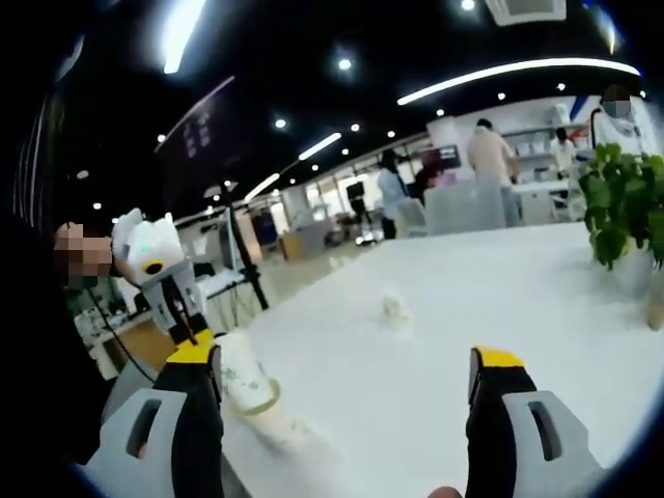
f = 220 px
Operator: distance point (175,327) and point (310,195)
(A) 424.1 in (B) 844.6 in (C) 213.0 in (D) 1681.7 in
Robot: (C) 213.0 in
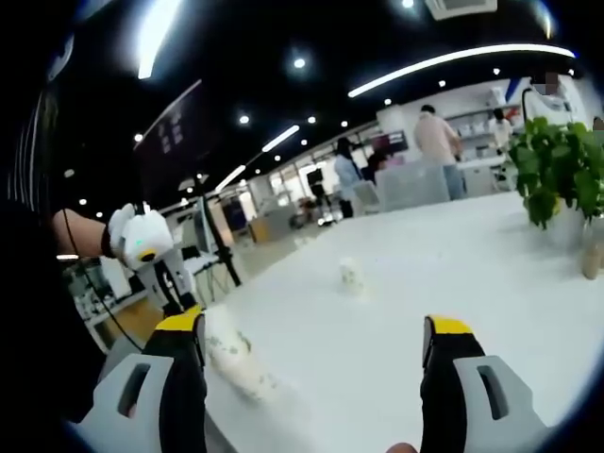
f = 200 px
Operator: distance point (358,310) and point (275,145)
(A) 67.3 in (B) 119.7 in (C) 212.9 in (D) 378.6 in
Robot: (C) 212.9 in
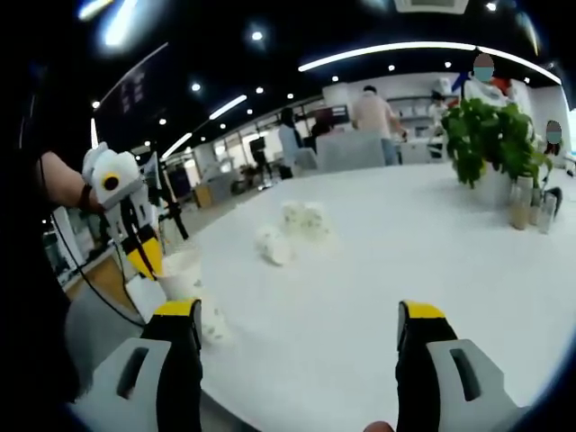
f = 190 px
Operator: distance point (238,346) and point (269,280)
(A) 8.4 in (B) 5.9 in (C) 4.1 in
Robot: (B) 5.9 in
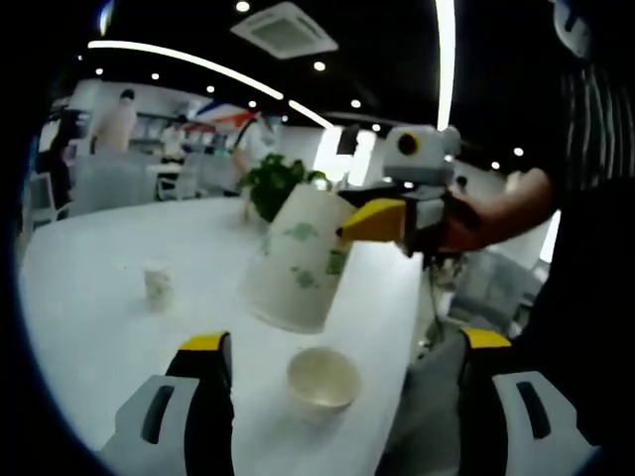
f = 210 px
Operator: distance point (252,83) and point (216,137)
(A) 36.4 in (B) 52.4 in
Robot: (B) 52.4 in
